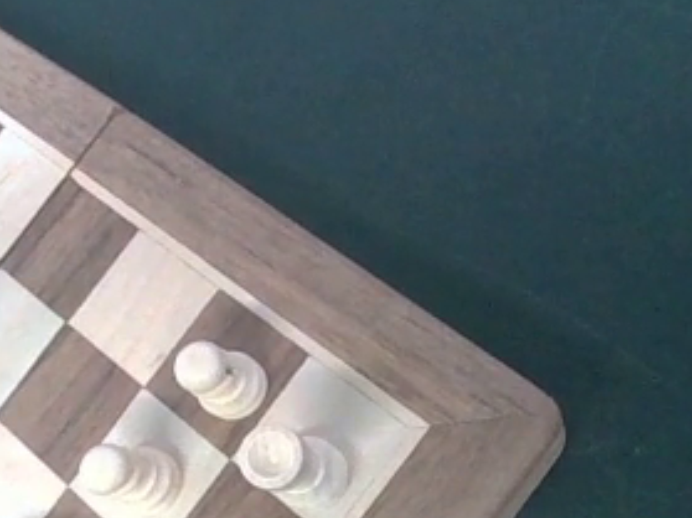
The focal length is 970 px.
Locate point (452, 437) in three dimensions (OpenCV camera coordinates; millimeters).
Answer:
(23, 39, 212)

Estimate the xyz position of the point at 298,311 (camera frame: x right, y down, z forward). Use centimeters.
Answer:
(-1.1, 1.3, 23.1)

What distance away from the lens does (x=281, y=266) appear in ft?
0.774

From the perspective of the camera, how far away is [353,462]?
0.706 ft

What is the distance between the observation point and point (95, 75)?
0.303 metres

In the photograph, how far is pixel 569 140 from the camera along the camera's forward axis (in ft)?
0.840

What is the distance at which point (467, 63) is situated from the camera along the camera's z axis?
0.271 metres

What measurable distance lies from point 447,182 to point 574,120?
1.40 inches

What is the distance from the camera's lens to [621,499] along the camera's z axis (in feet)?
0.728

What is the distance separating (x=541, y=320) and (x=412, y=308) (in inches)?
1.43

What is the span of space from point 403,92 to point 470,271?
0.056 metres

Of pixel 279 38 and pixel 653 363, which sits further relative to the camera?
pixel 279 38

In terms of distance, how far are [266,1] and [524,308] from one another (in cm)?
12.4

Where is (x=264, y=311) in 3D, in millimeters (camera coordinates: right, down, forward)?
(-20, 13, 233)

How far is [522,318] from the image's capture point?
242 mm

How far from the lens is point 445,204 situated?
25.8 cm

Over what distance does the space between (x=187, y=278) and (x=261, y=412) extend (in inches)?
1.59

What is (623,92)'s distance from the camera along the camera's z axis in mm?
256

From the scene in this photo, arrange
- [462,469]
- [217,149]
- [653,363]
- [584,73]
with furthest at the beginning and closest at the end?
1. [217,149]
2. [584,73]
3. [653,363]
4. [462,469]

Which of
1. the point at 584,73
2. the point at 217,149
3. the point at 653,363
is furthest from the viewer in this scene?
the point at 217,149

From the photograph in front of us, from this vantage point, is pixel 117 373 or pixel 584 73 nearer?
pixel 117 373

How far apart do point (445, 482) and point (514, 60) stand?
11.9 cm
